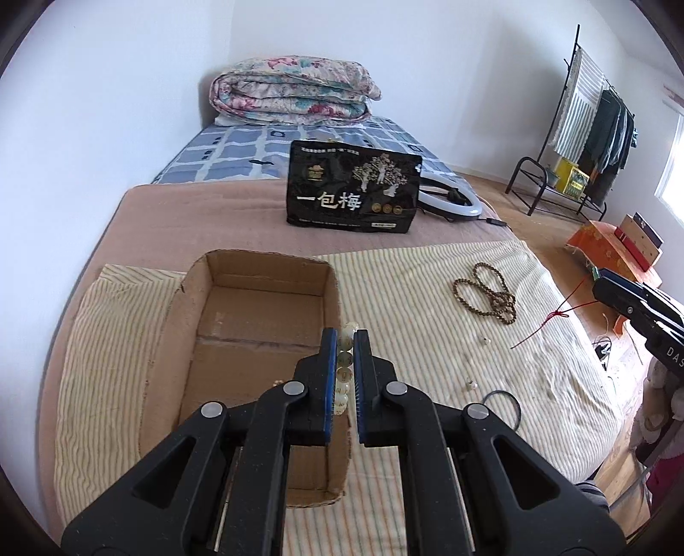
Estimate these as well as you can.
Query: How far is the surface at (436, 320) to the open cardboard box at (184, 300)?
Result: 326 millimetres.
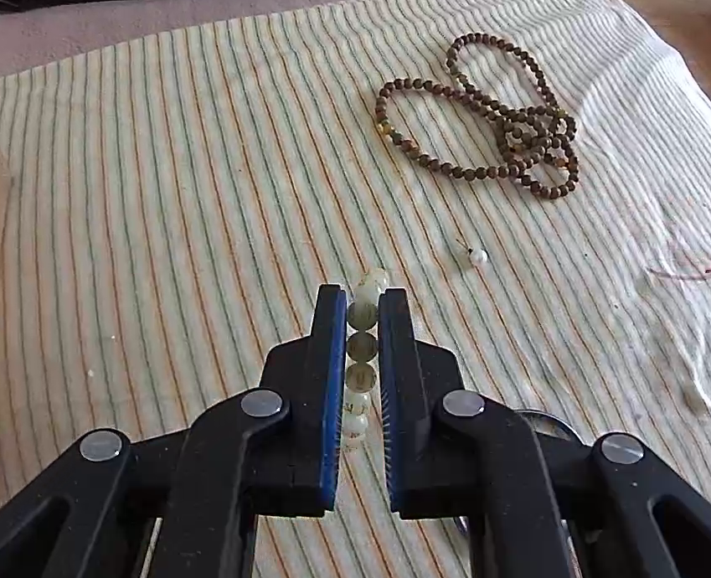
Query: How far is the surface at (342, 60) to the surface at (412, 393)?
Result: 263 millimetres.
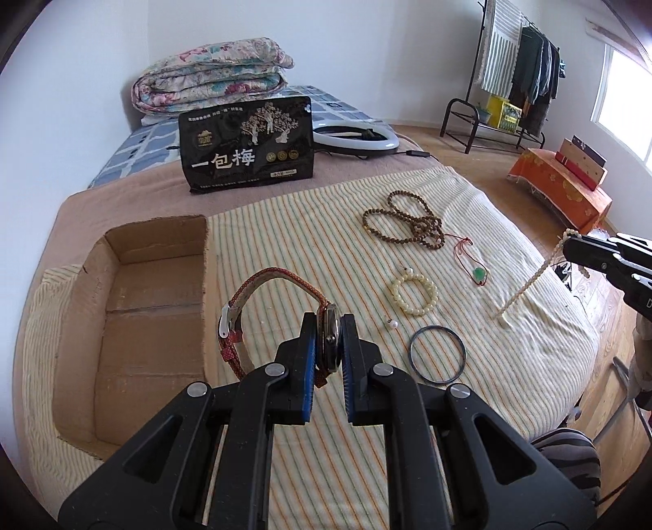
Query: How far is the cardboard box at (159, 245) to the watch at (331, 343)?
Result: 276 millimetres.
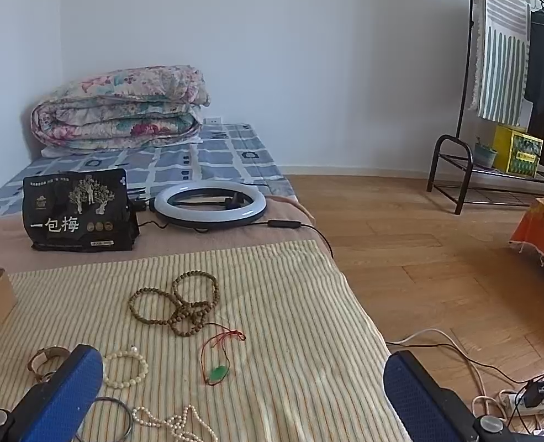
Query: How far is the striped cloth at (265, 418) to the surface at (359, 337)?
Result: 182 millimetres.
